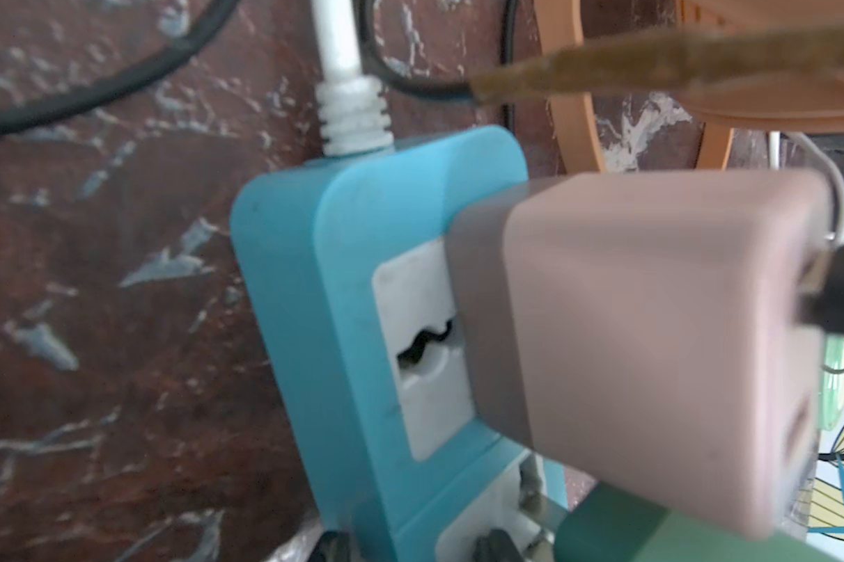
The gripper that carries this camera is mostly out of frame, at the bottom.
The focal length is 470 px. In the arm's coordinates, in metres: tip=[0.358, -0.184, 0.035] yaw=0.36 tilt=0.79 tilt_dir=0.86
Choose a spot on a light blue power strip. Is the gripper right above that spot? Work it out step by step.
Light blue power strip: at (330, 218)
Where the gripper would land: (409, 549)
Offset right in the picture ≈ -0.023 m
Offset up in the picture ≈ 0.062 m
Picture right, in the arm's axes = (cos(yaw), sin(yaw)) = (cos(0.36), sin(0.36)) = (0.936, 0.352)
Picture up, in the arm's axes = (-sin(yaw), cos(yaw)) = (-0.352, 0.936)
Move = offset right × picture right + offset up × picture up = -0.023 × (0.936, 0.352) + 0.062 × (-0.352, 0.936) = (-0.043, 0.050) m
New position = tip + move = (0.358, -0.184) + (-0.043, 0.050) = (0.315, -0.134) m
Distance to move = √((-0.043)² + 0.050²) = 0.066 m
Lined up (within 0.02 m)? 0.066 ≥ 0.02, so no
